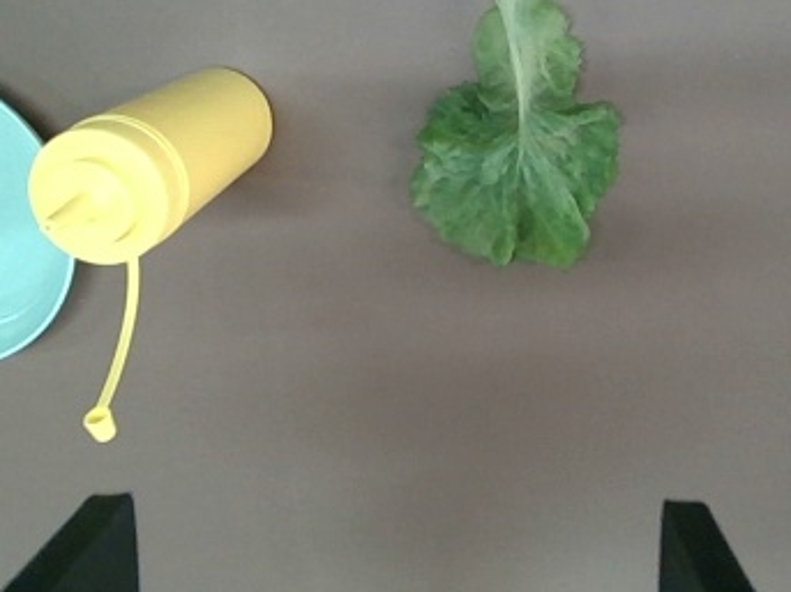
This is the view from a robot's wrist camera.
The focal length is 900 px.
Prompt: Taking the yellow squeeze bottle as the fixed target, in which direction, right or left, must the lettuce leaf travel within the frame?
(A) left (B) right
Response: A

Prompt: Down or up — which way should the gripper shift in the frame to approach the yellow squeeze bottle?
(A) up (B) down
Response: A

